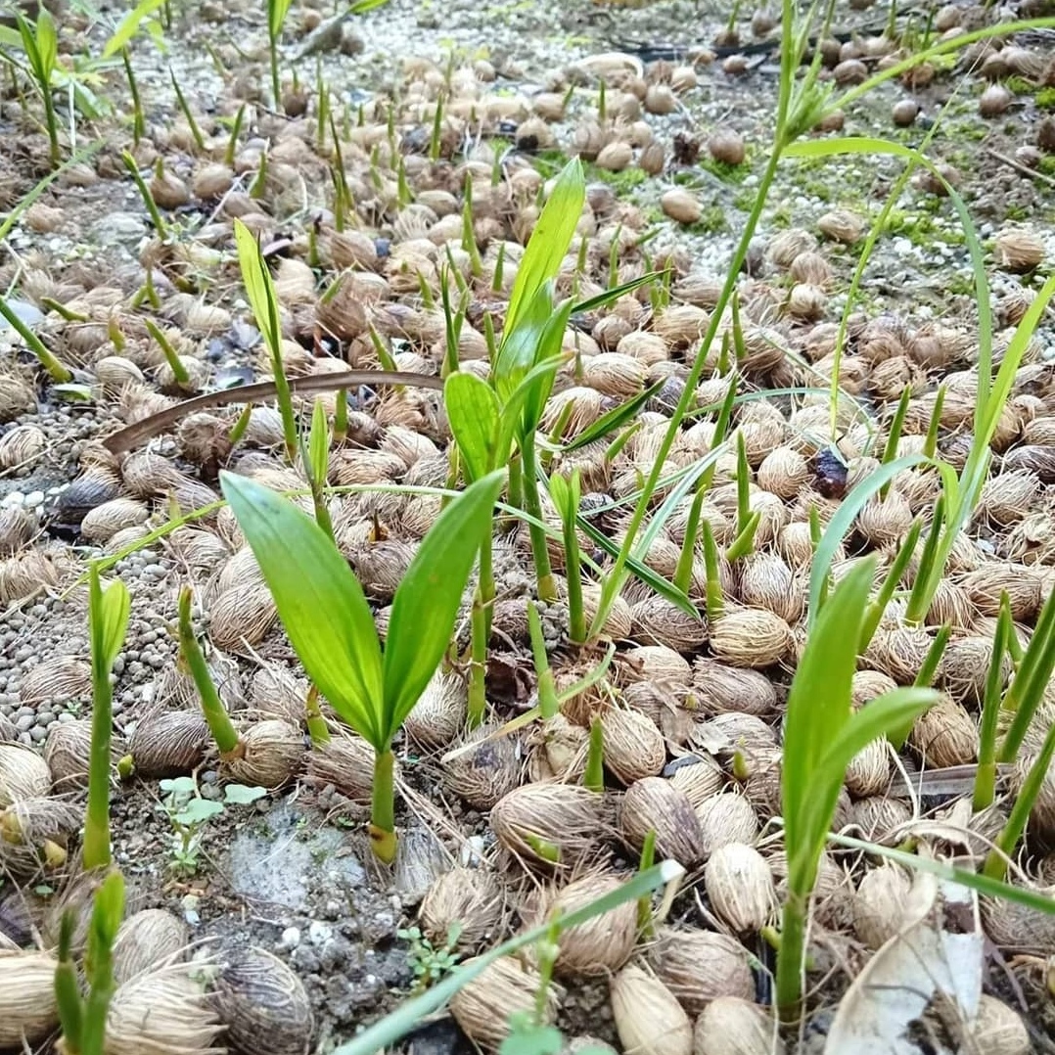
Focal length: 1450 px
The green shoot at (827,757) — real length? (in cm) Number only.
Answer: 9.8
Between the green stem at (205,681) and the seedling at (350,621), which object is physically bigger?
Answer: seedling
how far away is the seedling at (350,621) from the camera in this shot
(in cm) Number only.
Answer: 34.6
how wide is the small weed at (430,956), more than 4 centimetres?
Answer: No
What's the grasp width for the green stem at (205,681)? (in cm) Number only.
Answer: 0.5
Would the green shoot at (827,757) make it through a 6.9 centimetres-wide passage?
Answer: Yes
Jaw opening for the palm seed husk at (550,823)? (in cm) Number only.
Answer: 2.2
